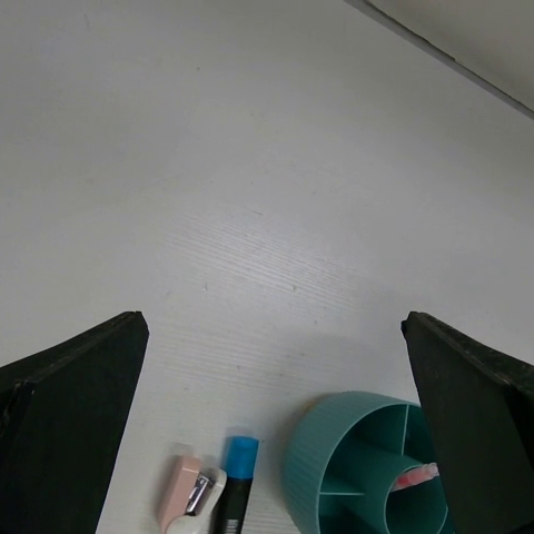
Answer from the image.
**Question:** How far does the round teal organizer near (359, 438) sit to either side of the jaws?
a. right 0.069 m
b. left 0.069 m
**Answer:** a

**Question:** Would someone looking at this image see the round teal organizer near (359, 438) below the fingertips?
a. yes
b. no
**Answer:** a

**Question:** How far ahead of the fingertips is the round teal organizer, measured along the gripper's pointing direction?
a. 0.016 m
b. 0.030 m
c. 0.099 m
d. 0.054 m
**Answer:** d

